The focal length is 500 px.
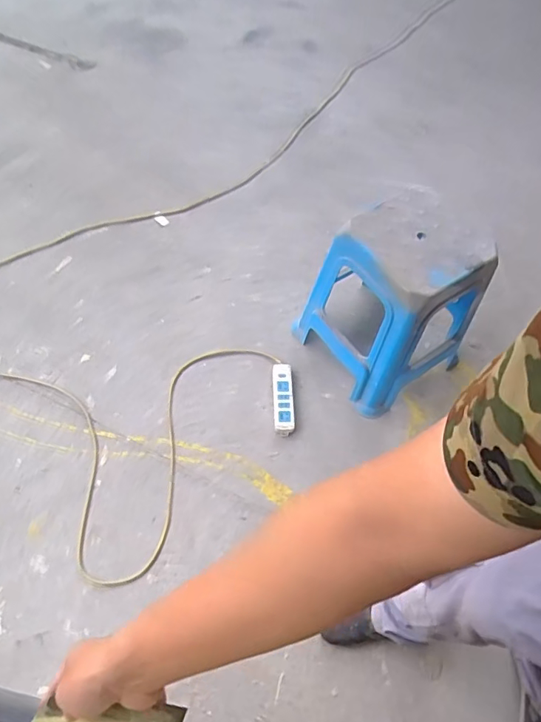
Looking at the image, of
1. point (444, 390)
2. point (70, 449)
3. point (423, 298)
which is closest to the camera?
point (423, 298)

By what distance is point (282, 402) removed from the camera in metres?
1.36

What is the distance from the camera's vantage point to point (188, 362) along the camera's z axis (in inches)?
55.72

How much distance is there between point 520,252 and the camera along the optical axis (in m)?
1.75

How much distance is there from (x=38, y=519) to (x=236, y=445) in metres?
0.51

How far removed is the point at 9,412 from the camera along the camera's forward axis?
52.68 inches

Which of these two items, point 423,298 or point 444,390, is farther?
point 444,390

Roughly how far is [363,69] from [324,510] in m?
2.30

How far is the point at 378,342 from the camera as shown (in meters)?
1.20

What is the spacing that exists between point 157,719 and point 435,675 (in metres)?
0.85

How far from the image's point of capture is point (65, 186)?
1946mm

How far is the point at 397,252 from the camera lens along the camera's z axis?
1.11m

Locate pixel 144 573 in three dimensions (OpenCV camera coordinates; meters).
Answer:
(-0.288, 0.486, 1.151)

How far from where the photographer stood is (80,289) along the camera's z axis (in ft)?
5.05

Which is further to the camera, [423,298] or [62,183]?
[62,183]

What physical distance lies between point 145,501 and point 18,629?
366mm

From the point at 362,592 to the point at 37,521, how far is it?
43.30 inches

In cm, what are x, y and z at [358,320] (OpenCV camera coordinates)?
(27.8, -12.8, 160.0)

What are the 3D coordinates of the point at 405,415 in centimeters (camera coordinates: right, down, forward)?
(36.8, 14.8, 137.2)

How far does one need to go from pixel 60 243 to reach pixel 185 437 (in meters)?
0.78

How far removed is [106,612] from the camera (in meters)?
1.11

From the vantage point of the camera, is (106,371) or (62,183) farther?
(62,183)

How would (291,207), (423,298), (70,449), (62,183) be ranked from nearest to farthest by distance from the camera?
(423,298) → (70,449) → (291,207) → (62,183)
